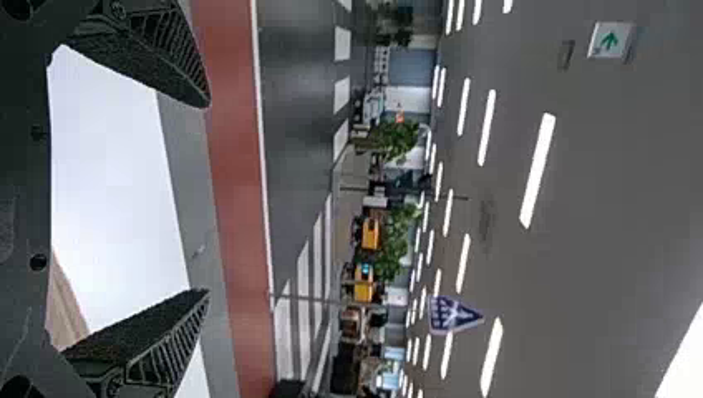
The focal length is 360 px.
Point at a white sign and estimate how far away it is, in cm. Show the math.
Position in the image: (609, 38)
Edge pixels: (610, 22), (610, 57)
Size in pixels = 57 − 22 = 35 px
Real size ≈ 22.7 cm
Depth = focal length × real size / size in pixels = 360 × 22.7 / 35 = 233.5 cm
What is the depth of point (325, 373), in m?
7.865
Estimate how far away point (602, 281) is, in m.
2.641
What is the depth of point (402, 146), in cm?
933.5
